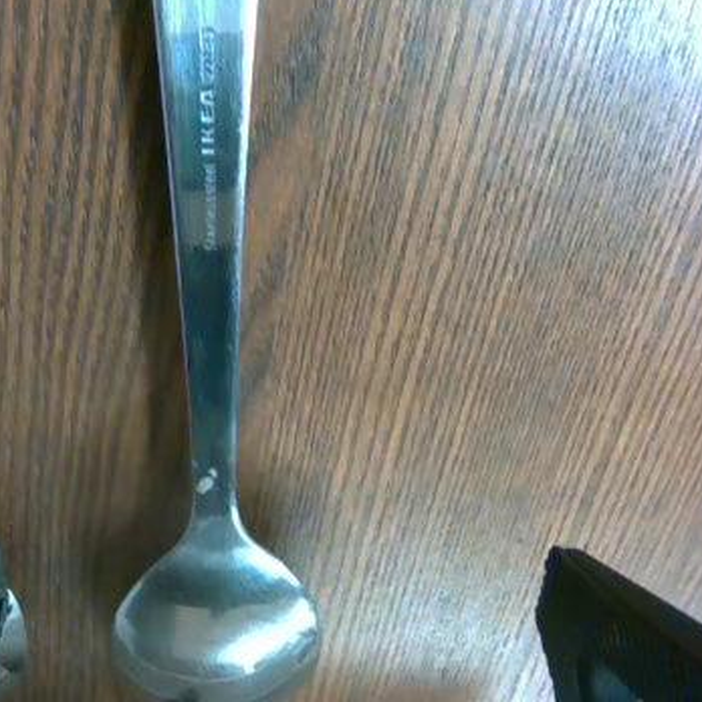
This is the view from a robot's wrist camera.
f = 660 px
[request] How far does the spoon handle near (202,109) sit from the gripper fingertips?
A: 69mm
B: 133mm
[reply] A: 69mm
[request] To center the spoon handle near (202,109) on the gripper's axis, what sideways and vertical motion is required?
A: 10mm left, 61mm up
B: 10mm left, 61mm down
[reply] A: 10mm left, 61mm up
